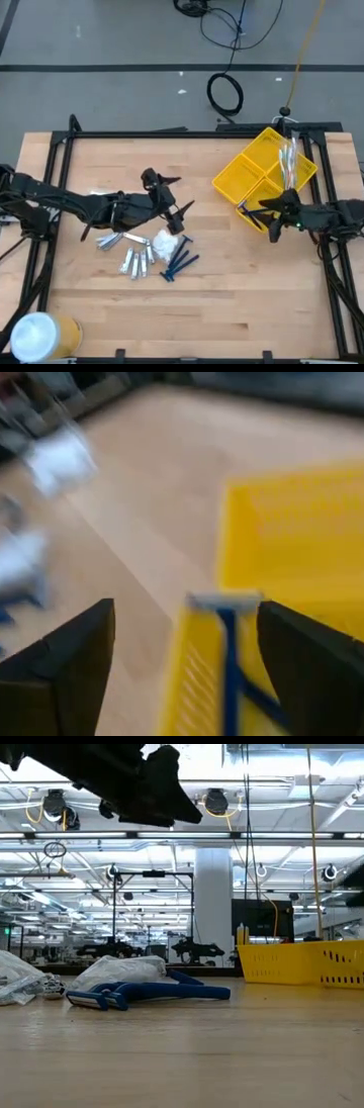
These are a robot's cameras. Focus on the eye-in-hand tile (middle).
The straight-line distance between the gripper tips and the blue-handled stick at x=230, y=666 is 8 cm.
